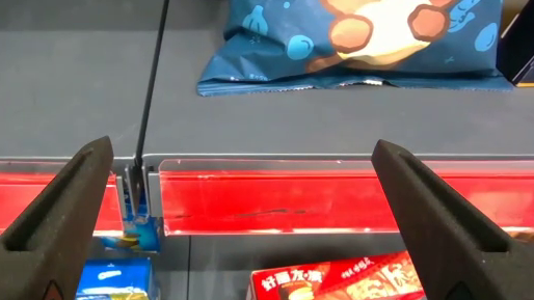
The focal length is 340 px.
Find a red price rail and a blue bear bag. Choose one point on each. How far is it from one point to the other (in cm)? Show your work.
Red price rail: pixel (228, 196), depth ≈ 19.3 cm
Blue bear bag: pixel (327, 30), depth ≈ 19.3 cm
Offset across the image ≈ 11.0 cm
Depth offset = 19.3 - 19.3 = 0.0 cm
Distance = √(offset across the image² + depth offset²) = √(11.0² + 0.0²) = 11.0 cm
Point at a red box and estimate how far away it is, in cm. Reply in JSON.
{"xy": [316, 295], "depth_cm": 44.8}
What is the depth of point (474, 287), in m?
0.07
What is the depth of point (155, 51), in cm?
26.0
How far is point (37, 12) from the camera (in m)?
0.30
